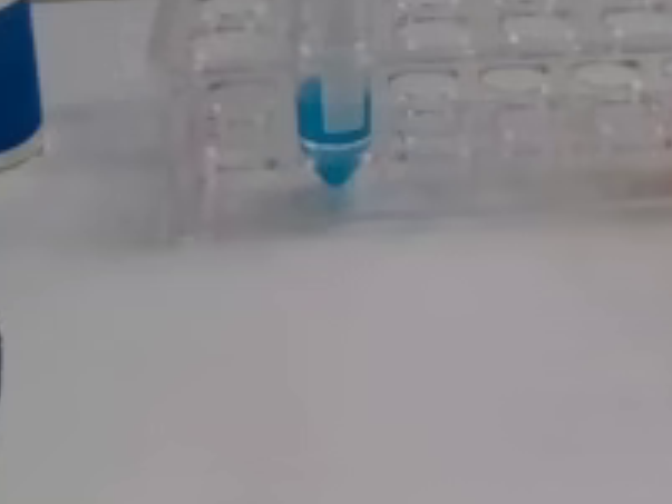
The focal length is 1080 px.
Input: Which is at less depth: the spot at pixel (402, 121) or the spot at pixel (436, 485)?
Output: spot at pixel (436, 485)
Input: Can you tell how far the spot at pixel (229, 255) is from the camera in m? Digits only.
Output: 0.407
Input: the spot at pixel (466, 472) vs the spot at pixel (663, 18), which is further away
Output: spot at pixel (663, 18)
Input: Report the depth value at the spot at pixel (583, 108). Give it in m. Digits only.
Output: 0.404
Input: I'm wondering how far the spot at pixel (466, 472) is from the spot at pixel (663, 18). Give it in m. Digits only.
Output: 0.199
Input: Give me the depth of the spot at pixel (289, 21). Give it in m. Digits only.
Output: 0.398
